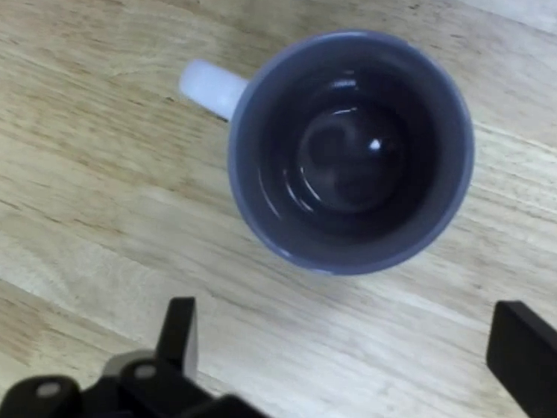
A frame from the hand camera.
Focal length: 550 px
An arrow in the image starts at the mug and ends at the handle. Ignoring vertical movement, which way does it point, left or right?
Left.
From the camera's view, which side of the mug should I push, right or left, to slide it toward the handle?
Right.
